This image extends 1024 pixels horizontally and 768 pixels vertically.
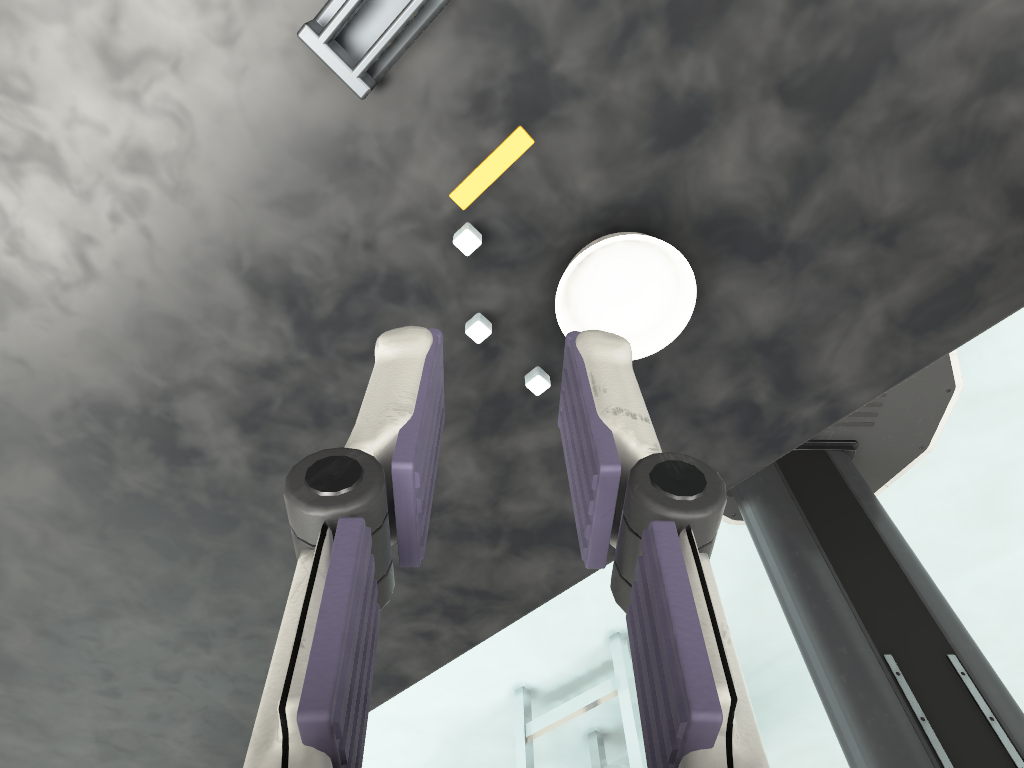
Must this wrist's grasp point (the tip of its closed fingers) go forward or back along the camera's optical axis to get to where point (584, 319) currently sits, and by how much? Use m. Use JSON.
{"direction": "forward", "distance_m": 0.315}

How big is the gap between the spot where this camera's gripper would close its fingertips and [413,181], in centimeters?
31.0

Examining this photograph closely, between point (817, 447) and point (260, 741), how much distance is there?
1322 millimetres

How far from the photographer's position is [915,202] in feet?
1.40

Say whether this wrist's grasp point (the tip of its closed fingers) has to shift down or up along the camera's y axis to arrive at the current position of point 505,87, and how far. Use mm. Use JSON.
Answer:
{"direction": "up", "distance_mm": 174}

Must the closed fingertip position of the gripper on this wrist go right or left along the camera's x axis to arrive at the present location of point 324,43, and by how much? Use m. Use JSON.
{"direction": "left", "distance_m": 0.094}

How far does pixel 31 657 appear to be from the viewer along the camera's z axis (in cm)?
66.0

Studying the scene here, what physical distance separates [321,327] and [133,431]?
17.8 centimetres

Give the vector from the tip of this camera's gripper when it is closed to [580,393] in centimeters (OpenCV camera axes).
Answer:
(1.4, -0.5, -1.1)

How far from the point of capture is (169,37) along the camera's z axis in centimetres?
36.5

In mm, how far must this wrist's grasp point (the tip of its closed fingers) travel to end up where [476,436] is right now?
388

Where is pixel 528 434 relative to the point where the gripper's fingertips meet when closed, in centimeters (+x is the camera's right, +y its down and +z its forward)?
(1.4, 3.2, 38.5)

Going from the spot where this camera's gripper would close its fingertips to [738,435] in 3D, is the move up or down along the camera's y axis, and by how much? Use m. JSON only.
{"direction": "down", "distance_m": 0.033}

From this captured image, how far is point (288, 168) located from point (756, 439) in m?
0.39

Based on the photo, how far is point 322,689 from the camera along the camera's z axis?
7.4 cm

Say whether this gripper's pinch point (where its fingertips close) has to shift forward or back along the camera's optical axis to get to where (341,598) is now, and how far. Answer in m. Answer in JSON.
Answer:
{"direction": "back", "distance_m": 0.052}

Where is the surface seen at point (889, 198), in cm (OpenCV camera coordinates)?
(23.7, -11.6, 42.4)

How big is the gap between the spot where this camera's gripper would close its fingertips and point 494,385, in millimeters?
360

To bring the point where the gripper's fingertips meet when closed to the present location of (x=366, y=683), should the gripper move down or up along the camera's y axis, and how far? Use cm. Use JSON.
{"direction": "down", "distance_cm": 3.5}

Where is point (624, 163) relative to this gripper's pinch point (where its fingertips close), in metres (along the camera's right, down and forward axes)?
(0.070, -0.140, 0.272)
